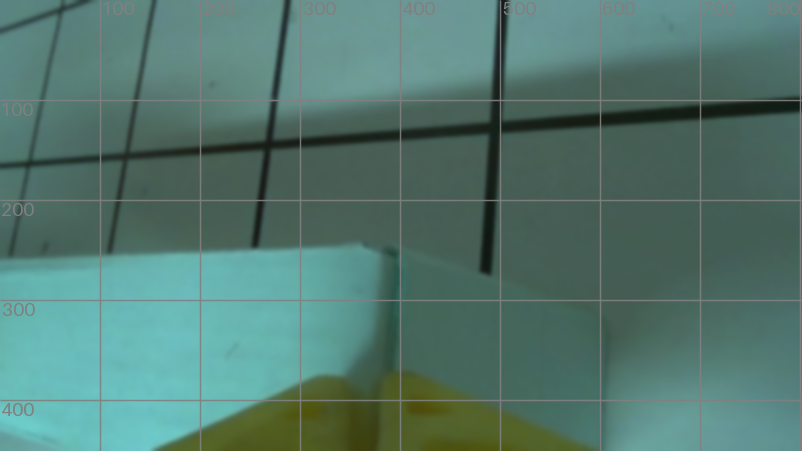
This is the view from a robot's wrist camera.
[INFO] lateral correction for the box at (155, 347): Left
